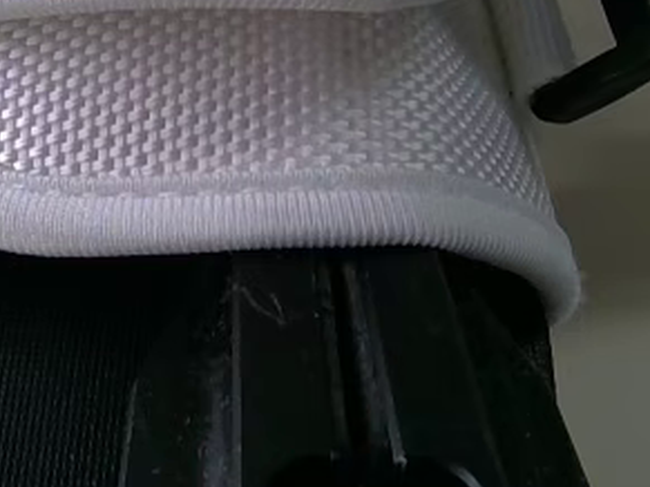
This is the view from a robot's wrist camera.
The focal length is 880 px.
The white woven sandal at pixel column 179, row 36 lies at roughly 6.8 cm from the camera.
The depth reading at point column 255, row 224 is 6.5 cm.
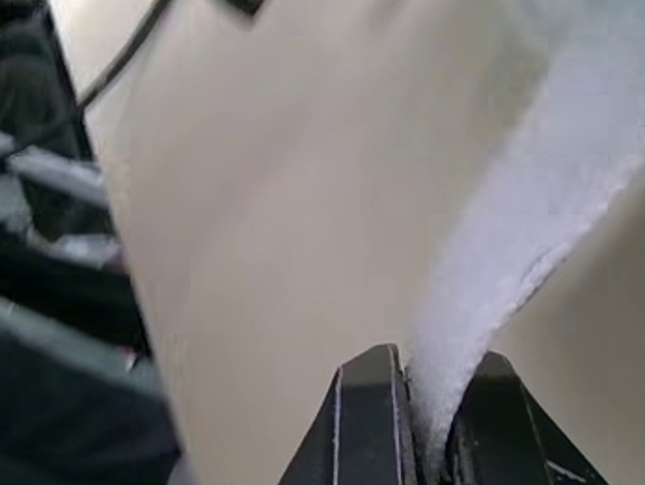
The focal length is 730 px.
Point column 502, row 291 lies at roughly 7.6 cm from the camera.
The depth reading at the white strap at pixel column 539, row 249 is 7.5 cm.
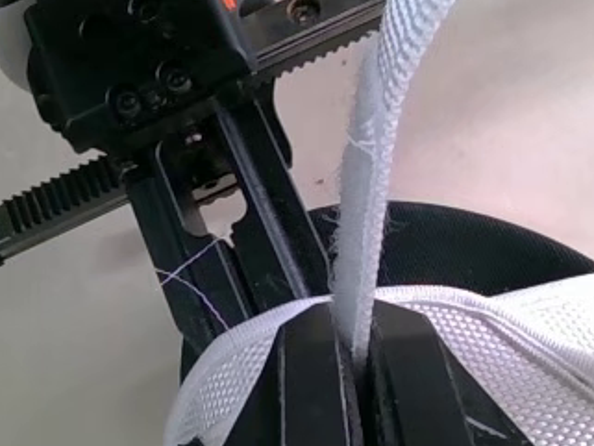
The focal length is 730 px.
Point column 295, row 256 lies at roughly 13.1 cm from the camera.
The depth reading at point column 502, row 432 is 6.9 cm.
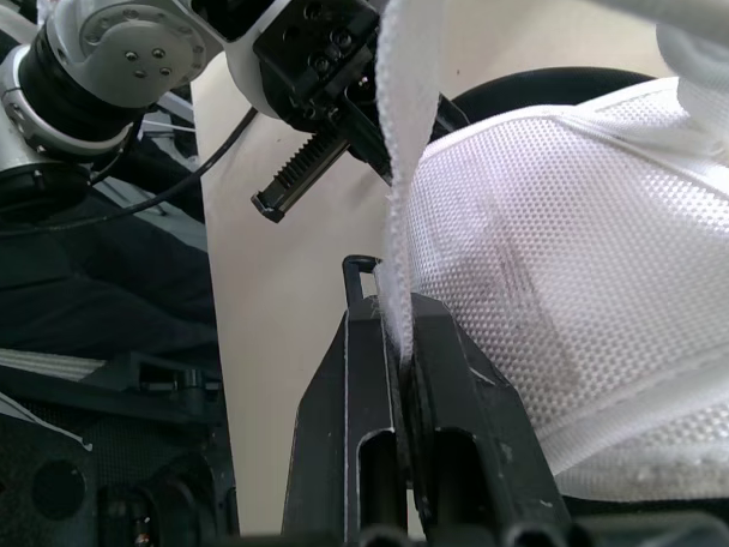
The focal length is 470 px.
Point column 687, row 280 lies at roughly 7.4 cm from the camera.
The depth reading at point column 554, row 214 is 9.6 cm.
